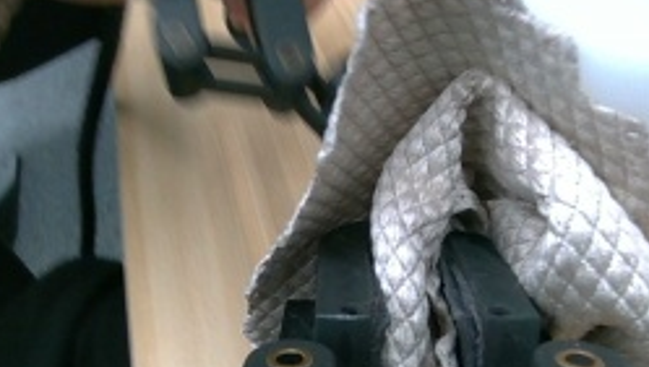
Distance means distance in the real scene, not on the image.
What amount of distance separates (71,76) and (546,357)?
1.849m

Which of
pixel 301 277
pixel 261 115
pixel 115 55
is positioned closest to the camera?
pixel 301 277

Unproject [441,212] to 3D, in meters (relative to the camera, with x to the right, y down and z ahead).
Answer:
(0.018, 0.005, 0.088)

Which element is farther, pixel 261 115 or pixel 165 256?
pixel 261 115

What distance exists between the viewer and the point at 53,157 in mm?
1476

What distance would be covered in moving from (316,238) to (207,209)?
0.162 metres

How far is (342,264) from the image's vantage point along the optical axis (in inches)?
3.45

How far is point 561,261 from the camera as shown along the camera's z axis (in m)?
0.078

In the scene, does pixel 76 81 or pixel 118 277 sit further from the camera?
pixel 76 81

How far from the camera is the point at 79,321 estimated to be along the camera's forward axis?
0.296m

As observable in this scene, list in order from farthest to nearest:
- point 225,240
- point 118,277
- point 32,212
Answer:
point 32,212
point 118,277
point 225,240

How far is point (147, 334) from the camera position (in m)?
0.216

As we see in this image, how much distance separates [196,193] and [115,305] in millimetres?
94

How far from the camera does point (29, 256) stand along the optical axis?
126.4 cm

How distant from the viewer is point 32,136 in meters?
1.578

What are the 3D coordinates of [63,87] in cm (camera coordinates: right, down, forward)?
(-75.1, -27.4, 169.6)

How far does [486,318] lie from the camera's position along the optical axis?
7.2 centimetres

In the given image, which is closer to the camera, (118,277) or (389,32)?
(389,32)

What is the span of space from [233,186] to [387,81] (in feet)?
0.584

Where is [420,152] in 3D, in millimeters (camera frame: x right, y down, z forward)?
(15, -5, 88)

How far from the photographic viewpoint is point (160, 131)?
301 mm

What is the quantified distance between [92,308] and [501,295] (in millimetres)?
278

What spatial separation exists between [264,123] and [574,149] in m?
0.207
